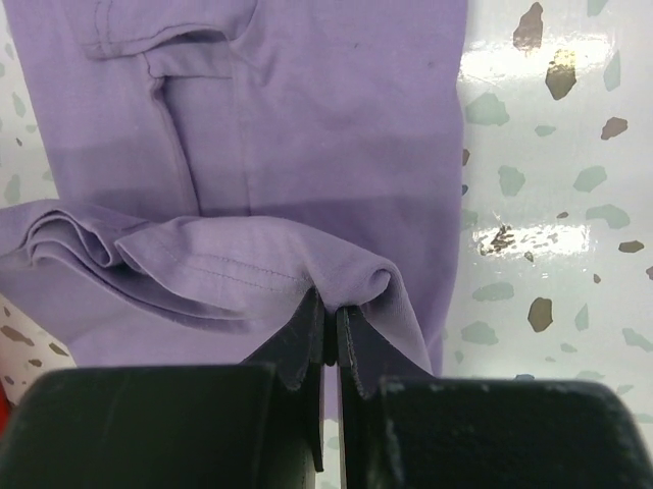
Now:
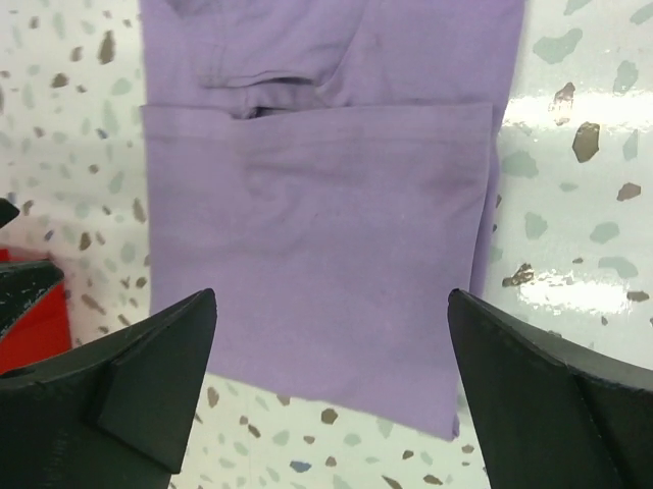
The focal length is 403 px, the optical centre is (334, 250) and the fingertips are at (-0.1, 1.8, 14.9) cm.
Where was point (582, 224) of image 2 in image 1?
[564, 172]
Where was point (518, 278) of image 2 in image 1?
[498, 243]
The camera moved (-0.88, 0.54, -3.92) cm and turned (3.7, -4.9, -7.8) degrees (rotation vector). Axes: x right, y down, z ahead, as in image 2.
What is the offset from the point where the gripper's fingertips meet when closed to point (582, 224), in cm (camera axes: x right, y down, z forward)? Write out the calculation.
In image 1: (564, 172)
Lens distortion: small
Without the rotation = (564, 172) rotated by (-3.7, 4.9, 7.8) degrees = (617, 231)
Disparity in x = 617 - 582 = 35 px
Pixels from centre = 617 - 334 = 283 px
Depth = (focal length × move right - pixels from centre × move ahead) / disparity = (403 × (-0.88) - 283 × (-3.92)) / 35 = (-354.64 - (-1109.36)) / 35 = 754.72 / 35 = 21.6 cm
Right of the camera = (x - centre x) × depth / focal length = (582 - 334) × 21.6 / 403 = 13.3 cm
Down from the camera = (y - centre y) × depth / focal length = (224 - 250) × 21.6 / 403 = -1.4 cm
Offset = (right, down, depth) - fingertips = (13.3, -1.4, 21.6) - (-0.1, 1.8, 14.9) = (13.4, -3.2, 6.7) cm
If I closed now, would that point be between the fingertips? no
